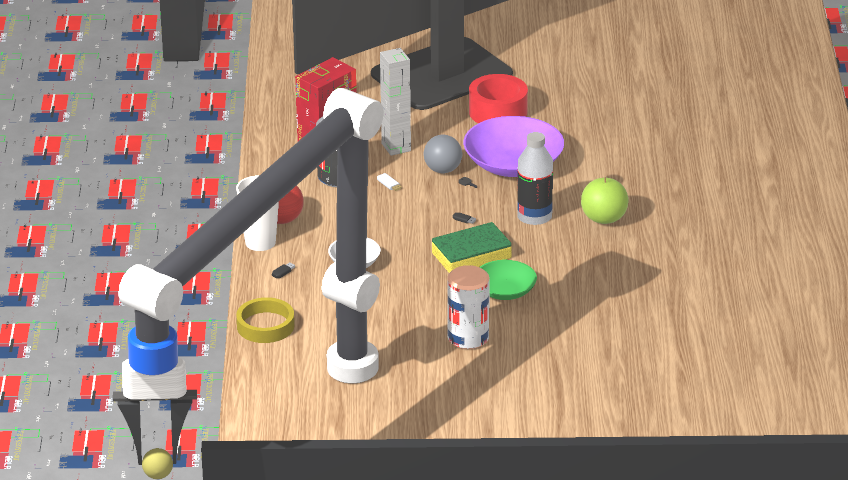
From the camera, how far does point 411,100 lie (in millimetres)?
5530

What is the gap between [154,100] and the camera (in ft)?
22.022

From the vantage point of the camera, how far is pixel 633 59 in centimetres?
566.2

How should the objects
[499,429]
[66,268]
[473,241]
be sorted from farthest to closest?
[66,268] → [473,241] → [499,429]

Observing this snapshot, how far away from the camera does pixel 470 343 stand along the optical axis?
4.909 m

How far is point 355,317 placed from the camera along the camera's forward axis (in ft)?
15.724

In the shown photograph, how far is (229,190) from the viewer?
641.4cm

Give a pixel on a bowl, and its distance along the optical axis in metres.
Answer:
(508, 142), 5.412 metres

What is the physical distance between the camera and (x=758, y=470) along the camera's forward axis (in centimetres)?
453.5

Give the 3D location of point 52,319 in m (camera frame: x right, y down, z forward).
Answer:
(-0.724, 0.155, 6.037)

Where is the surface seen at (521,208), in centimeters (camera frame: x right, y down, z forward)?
(16.4, -5.3, 520.8)

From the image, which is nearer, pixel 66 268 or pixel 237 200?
pixel 237 200

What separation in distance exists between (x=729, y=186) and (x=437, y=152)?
503 mm

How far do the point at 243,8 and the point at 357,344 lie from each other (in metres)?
2.343

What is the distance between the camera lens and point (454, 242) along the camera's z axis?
16.792ft

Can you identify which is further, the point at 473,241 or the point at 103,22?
the point at 103,22

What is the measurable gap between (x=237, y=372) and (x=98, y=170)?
1691mm

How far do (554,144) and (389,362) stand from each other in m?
0.662

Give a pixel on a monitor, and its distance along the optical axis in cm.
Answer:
(389,23), 548.3 cm
